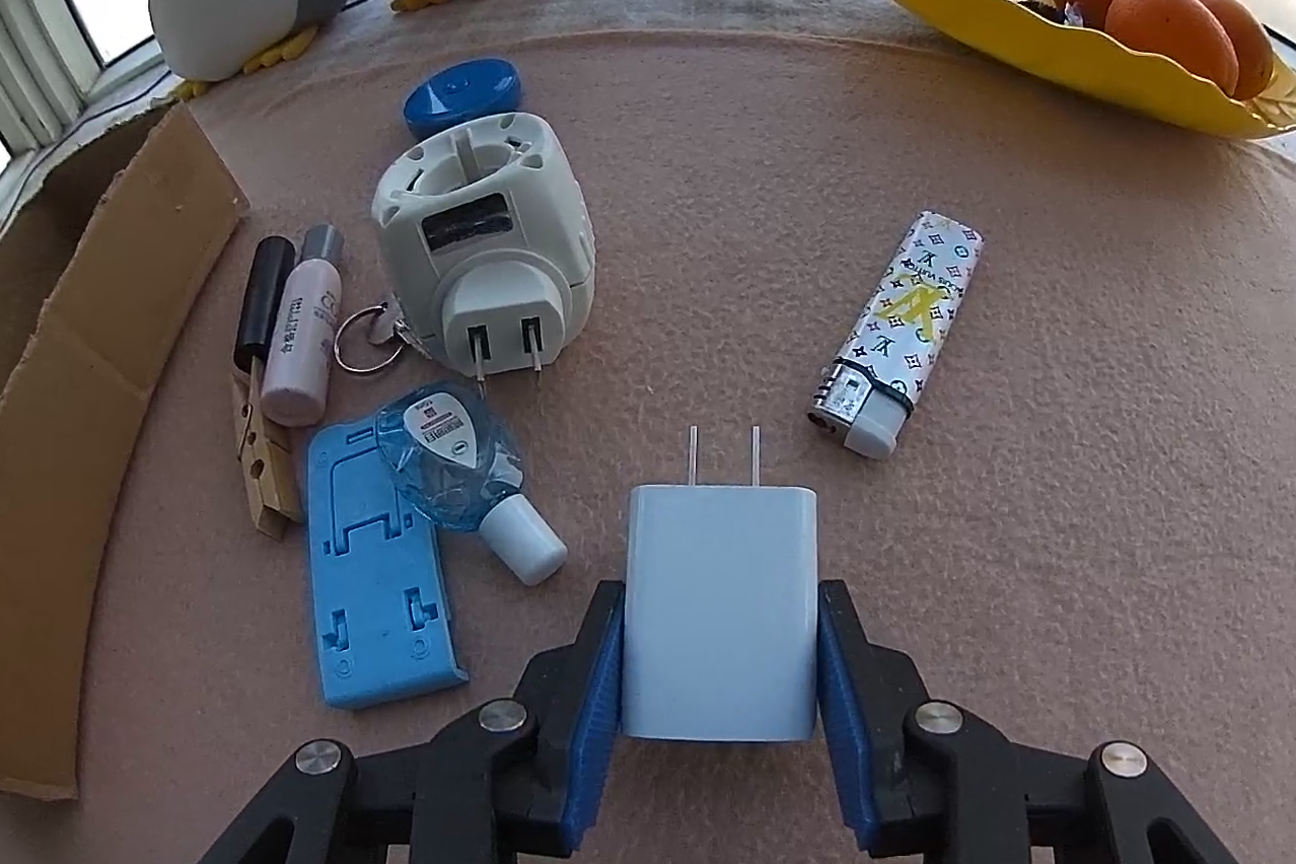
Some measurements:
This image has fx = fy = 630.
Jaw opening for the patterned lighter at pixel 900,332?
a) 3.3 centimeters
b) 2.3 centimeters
b
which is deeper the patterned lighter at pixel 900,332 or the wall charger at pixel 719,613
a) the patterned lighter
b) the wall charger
a
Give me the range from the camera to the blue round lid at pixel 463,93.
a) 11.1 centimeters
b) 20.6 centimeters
b
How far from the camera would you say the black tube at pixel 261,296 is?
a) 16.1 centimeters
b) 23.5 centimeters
a
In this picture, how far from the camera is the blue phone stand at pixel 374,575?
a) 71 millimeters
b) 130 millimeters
b
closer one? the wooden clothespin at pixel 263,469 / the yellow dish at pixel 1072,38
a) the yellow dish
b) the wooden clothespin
b
